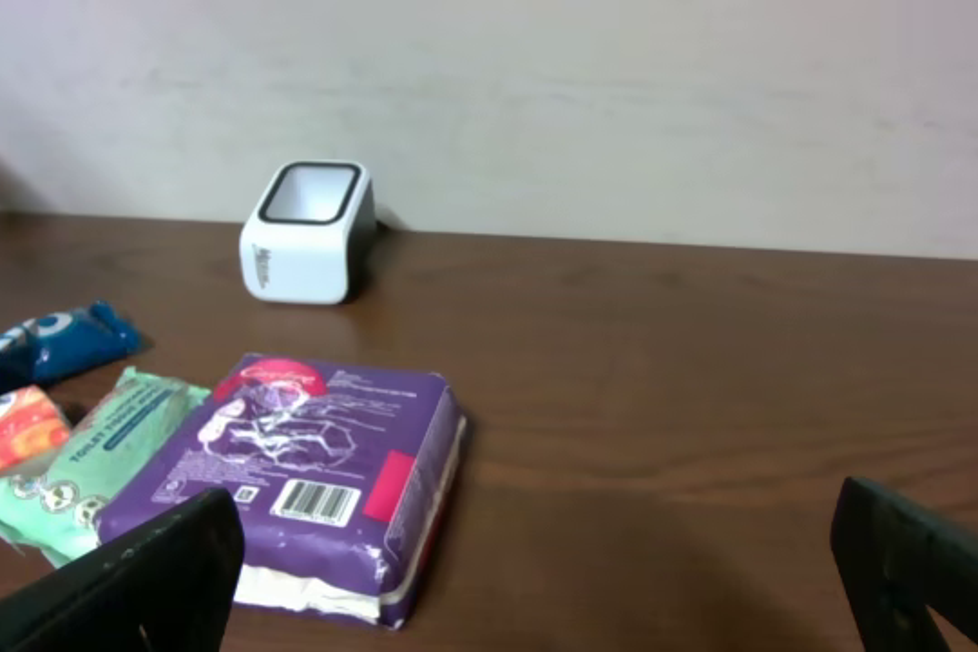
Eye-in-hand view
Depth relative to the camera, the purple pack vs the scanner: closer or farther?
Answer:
Closer.
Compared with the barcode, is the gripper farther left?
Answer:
No.
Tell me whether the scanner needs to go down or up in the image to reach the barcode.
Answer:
Down.
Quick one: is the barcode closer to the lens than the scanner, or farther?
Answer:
Closer.
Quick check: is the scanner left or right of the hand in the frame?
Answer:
Left.
